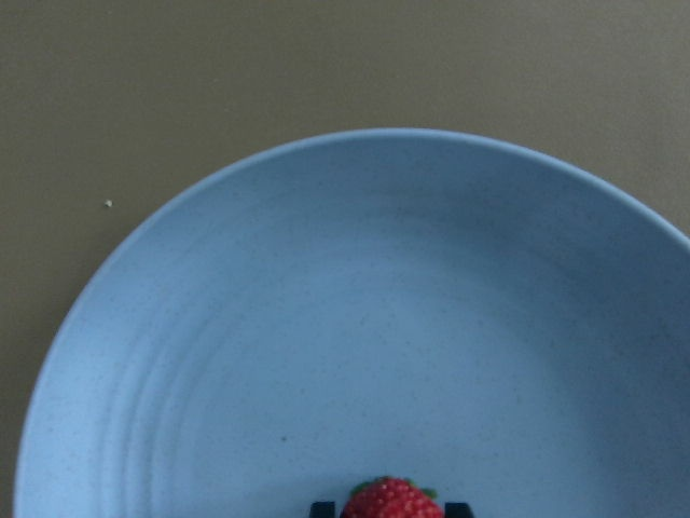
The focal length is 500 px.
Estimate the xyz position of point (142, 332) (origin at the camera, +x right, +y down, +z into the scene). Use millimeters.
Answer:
(-65, 24, 159)

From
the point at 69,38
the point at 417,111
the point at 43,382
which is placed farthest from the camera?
the point at 69,38

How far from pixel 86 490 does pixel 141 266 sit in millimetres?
72

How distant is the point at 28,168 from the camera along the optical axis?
0.193 meters

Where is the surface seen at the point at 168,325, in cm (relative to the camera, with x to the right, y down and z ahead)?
(-5.7, 2.2, 16.1)

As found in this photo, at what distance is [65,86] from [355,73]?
0.114 metres

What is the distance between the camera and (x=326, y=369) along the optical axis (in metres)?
0.165

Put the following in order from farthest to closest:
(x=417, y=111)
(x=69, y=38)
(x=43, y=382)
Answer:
(x=69, y=38) → (x=417, y=111) → (x=43, y=382)

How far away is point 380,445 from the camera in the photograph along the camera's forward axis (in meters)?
0.161

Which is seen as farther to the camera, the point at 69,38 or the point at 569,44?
the point at 69,38

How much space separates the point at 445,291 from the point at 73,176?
0.476 ft

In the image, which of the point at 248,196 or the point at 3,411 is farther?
the point at 3,411

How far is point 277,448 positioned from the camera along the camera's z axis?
16.6cm

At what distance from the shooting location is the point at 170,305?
16.0cm

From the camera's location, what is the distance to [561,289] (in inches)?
5.92

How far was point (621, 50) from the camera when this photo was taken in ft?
0.523

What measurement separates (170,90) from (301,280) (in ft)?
0.289

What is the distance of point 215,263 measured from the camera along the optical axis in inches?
6.26

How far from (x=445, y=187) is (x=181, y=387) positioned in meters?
0.108

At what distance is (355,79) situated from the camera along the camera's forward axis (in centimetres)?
17.3

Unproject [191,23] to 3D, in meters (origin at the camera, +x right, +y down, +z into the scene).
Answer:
(-0.058, -0.087, 0.185)

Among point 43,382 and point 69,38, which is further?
point 69,38
